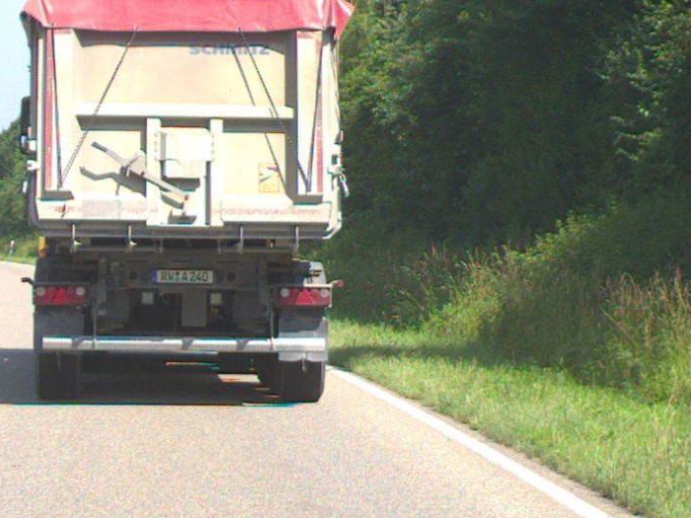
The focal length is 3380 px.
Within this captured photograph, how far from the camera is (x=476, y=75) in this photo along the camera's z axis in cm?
6007

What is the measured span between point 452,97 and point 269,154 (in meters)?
37.0

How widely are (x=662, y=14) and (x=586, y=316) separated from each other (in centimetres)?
1188

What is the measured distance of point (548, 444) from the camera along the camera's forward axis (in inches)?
907

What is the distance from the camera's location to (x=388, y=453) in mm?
22136

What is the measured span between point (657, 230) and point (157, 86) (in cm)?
1286

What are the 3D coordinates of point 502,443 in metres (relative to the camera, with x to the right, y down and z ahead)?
(1.07, 1.25, 23.10)

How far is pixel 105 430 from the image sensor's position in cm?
2413

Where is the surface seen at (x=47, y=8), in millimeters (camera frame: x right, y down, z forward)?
(-2369, -1984, 26846)

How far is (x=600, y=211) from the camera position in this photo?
49.1 metres

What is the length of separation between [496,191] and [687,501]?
44717 mm

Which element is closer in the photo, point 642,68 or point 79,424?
point 79,424

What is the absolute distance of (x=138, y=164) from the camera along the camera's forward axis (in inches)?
1049

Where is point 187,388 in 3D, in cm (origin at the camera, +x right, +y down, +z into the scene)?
(-140, 114, 2986)

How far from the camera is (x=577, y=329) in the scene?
35.4 metres

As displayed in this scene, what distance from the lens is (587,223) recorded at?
4928cm

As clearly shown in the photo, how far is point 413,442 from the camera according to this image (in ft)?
76.0

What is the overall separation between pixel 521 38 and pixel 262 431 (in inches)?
1003

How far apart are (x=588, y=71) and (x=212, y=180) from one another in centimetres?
2312
